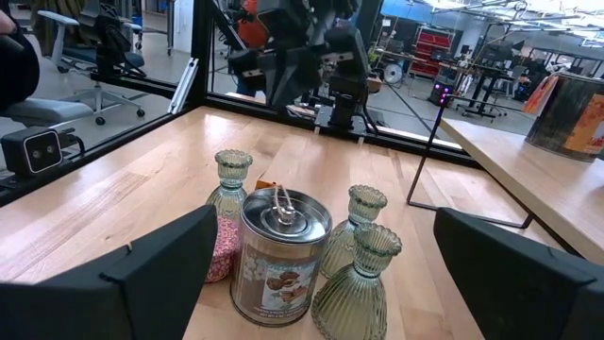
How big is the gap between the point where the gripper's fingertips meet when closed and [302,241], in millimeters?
111

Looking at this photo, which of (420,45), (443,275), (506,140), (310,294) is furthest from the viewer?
(420,45)

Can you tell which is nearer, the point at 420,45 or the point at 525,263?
the point at 525,263

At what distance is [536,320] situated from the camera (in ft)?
0.22

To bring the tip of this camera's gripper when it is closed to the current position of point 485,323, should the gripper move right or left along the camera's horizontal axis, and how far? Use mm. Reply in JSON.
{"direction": "right", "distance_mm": 40}

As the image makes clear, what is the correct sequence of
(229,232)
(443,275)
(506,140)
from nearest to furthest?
(229,232), (443,275), (506,140)

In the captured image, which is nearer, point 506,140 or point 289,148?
point 506,140

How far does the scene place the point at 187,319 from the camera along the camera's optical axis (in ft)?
0.28

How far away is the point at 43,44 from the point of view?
2.23 meters

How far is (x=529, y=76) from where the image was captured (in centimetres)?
336.0

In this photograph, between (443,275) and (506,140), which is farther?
(506,140)

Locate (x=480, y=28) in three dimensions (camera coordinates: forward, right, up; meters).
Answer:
(3.373, 2.005, 1.569)

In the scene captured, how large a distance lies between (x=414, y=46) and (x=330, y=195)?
11.984ft

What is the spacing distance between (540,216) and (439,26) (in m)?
3.87

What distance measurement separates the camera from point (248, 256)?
0.23 meters

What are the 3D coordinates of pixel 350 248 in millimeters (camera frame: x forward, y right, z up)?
(312, 51, -80)

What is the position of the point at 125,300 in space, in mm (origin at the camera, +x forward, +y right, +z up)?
(60, -34, -26)

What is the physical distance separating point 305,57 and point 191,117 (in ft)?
1.23

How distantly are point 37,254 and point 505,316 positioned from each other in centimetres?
34.7

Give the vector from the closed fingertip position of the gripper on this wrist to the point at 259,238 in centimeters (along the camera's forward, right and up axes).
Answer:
(10.6, -4.0, -2.9)

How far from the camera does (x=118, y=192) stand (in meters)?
0.38

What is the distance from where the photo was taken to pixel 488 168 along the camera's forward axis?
0.30m

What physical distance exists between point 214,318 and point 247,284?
1.74 inches

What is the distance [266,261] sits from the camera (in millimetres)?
220

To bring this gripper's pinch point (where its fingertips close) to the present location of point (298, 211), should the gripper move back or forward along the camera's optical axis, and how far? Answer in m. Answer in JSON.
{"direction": "forward", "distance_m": 0.140}

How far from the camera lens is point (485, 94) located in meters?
3.52

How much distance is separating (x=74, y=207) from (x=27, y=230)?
48 millimetres
